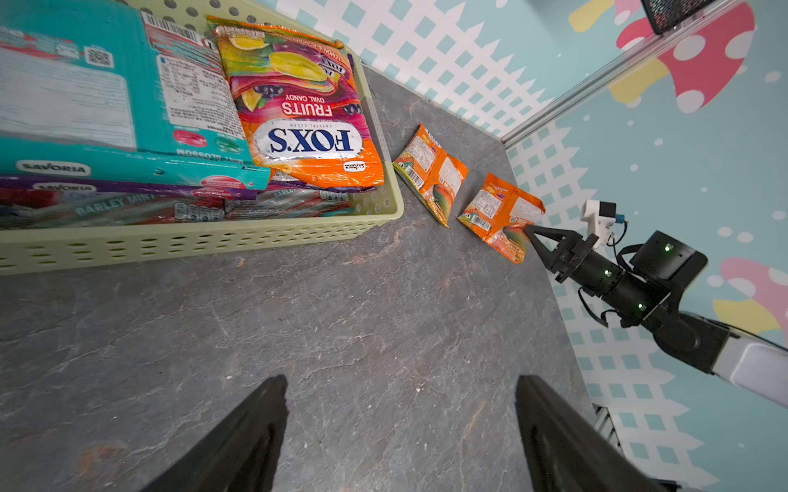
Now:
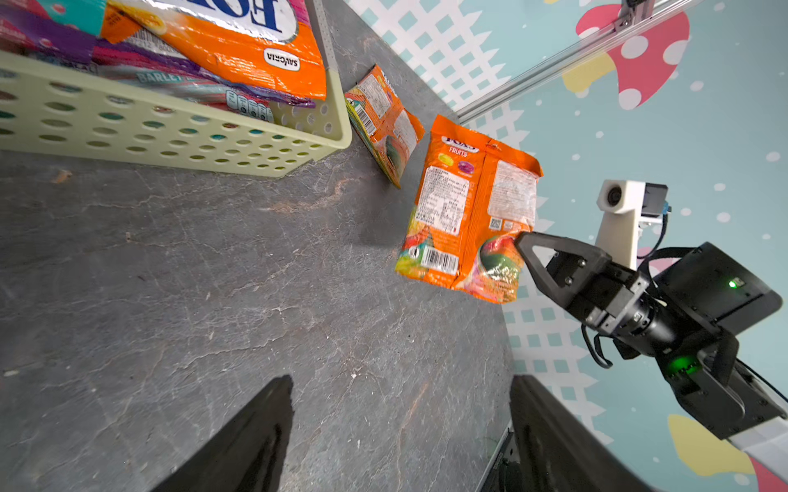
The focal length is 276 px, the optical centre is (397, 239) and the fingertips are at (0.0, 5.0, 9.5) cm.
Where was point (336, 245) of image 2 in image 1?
[397, 283]
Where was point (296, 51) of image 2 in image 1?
[362, 158]
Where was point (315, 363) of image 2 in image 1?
[388, 378]
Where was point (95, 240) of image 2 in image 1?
[257, 298]
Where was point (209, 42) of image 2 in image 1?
[312, 170]
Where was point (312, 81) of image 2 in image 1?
[374, 174]
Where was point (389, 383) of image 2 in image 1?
[449, 398]
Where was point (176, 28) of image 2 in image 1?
[296, 167]
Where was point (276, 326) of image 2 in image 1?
[359, 349]
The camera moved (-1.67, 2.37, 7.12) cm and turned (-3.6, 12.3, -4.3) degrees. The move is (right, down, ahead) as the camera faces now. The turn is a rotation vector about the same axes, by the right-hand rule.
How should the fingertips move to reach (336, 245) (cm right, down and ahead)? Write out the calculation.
Match in image 1: (397, 283)
Lens distortion: small, but non-square pixels can throw off triangulation
Estimated depth ≈ 29.3 cm
Right of the camera = (x - centre x) × depth / focal length = (336 - 397) × 29.3 / 276 = -6.5 cm
Down from the camera = (y - centre y) × depth / focal length = (245 - 239) × 29.3 / 276 = 0.6 cm
Offset = (right, down, depth) - fingertips = (-6.5, 0.6, 29.3) - (0.0, 5.0, 9.5) = (-6.5, -4.4, 19.8) cm
If I closed now, would that point be between the fingertips? no
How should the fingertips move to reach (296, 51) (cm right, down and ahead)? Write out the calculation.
Match in image 1: (362, 158)
Lens distortion: small
Without the rotation = (362, 158) rotated by (3.6, -12.3, 4.3) degrees = (305, 129)
Disparity in y = 129 - 51 = 78 px
Pixels from centre = 129 - 239 = -110 px
Depth = (focal length × move down - pixels from centre × move ahead) / disparity = (276 × 2.37 - (-110) × 7.12) / 78 = (654.12 - (-783.2)) / 78 = 1437.32 / 78 = 18.4 cm
Right of the camera ≈ -6.8 cm
Down from the camera ≈ -11.7 cm
Offset = (right, down, depth) - fingertips = (-6.8, -11.7, 18.4) - (0.0, 5.0, 9.5) = (-6.8, -16.7, 8.9) cm
If I closed now, would that point be between the fingertips? no
